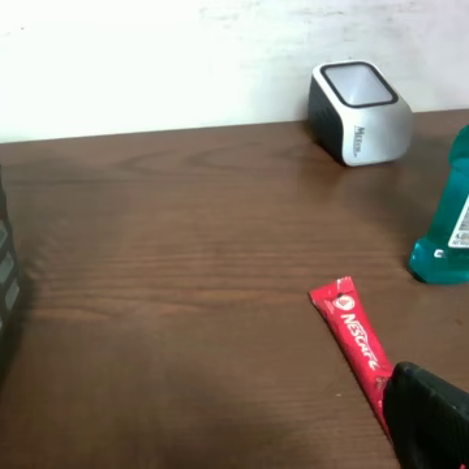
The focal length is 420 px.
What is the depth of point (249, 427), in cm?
25.0
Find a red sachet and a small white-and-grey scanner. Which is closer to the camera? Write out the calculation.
Red sachet: at (335, 298), depth ≈ 31.3 cm
Small white-and-grey scanner: at (361, 121), depth ≈ 45.6 cm
Compare the depths: 31.3 < 45.6
Closer: red sachet
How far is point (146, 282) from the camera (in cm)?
35.4
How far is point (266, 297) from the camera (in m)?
0.34
